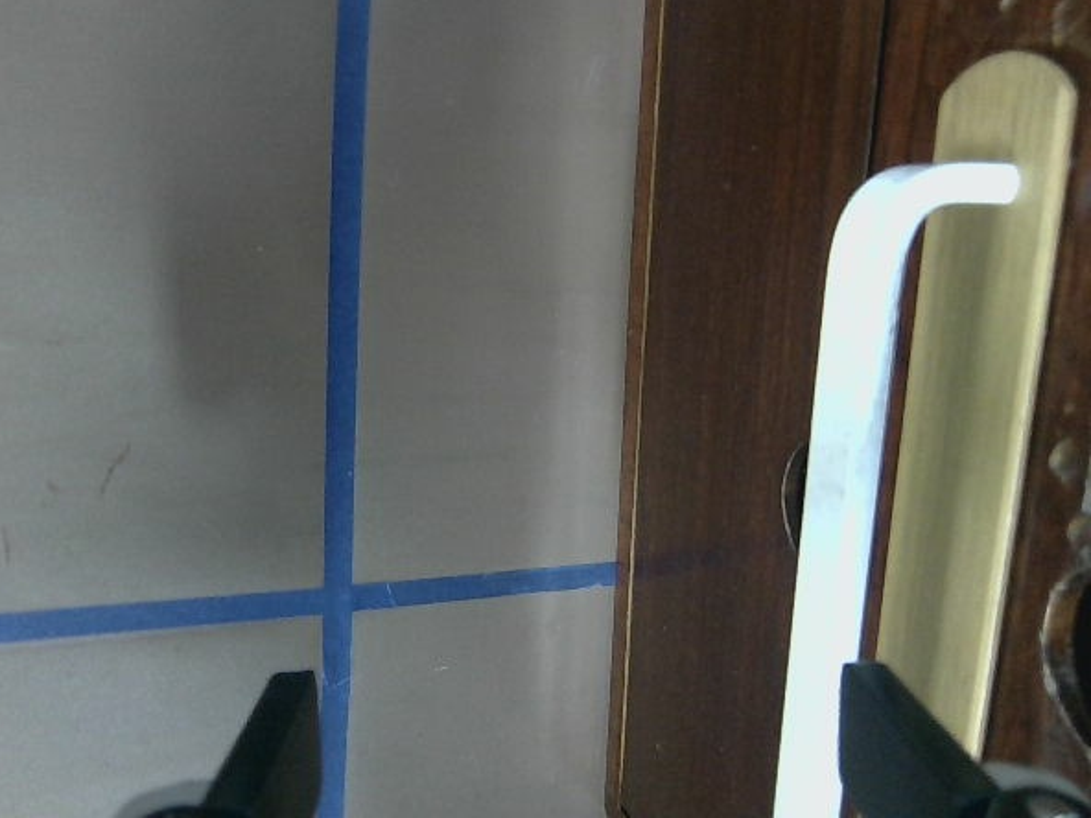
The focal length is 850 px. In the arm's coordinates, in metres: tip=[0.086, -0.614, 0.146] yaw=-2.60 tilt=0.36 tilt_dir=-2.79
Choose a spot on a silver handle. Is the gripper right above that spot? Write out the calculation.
Silver handle: at (861, 487)
Going straight down, the gripper lands at: (396, 474)
Gap right in the picture ≈ 0.056 m
Gap up in the picture ≈ 0.035 m
Picture right, in the arm's axes = (cos(yaw), sin(yaw)) = (cos(-2.60), sin(-2.60)) = (-0.857, -0.516)
Picture up, in the arm's axes = (-sin(yaw), cos(yaw)) = (0.516, -0.857)
Move = gap right × picture right + gap up × picture up = 0.056 × (-0.857, -0.516) + 0.035 × (0.516, -0.857) = (-0.030, -0.059) m
Target = tip + move = (0.086, -0.614) + (-0.030, -0.059) = (0.056, -0.673) m
Length of the move = √((-0.030)² + (-0.059)²) = 0.066 m
Lined up (within 0.02 m)? 0.066 ≥ 0.02, so no
